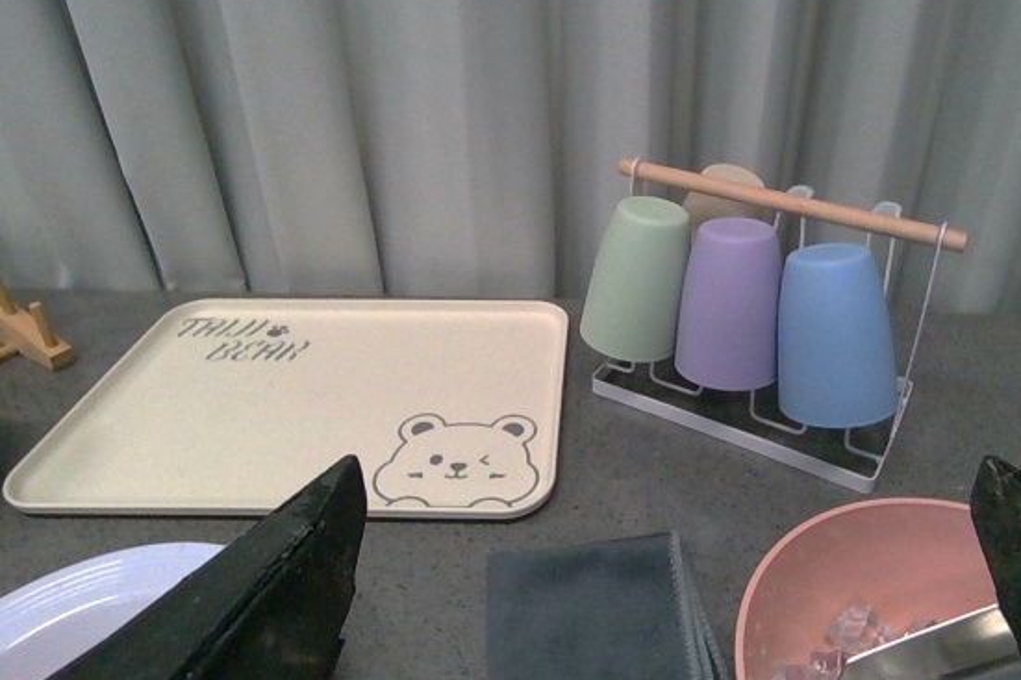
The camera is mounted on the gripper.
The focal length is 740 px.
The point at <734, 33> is 25 cm above the tabletop.
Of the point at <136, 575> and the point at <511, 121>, the point at <511, 121> is higher.
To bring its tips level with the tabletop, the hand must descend 30 cm.
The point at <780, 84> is 21 cm above the tabletop.
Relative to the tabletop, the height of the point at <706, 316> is 11 cm.
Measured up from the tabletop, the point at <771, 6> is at 28 cm.
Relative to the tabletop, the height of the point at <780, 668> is 5 cm.
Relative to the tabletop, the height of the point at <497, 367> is 0 cm.
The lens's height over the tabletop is 37 cm.
